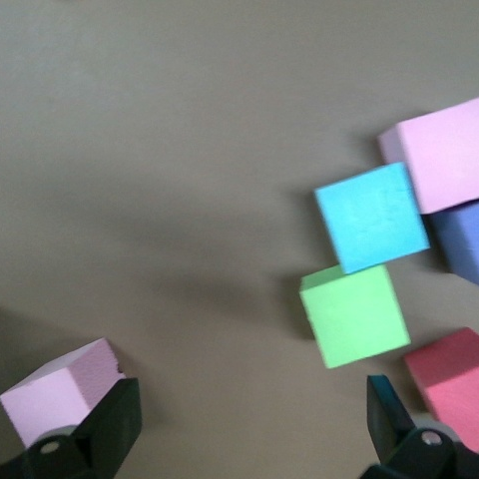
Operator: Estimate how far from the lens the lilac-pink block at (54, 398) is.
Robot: ~28.7 centimeters
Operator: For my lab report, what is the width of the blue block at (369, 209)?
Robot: ~6.1 centimeters
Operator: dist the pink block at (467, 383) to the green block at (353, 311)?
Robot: ~9.6 centimeters
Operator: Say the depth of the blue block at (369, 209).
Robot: ~26.1 centimeters
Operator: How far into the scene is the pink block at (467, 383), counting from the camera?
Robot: ~27.0 centimeters
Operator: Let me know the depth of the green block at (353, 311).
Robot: ~26.8 centimeters
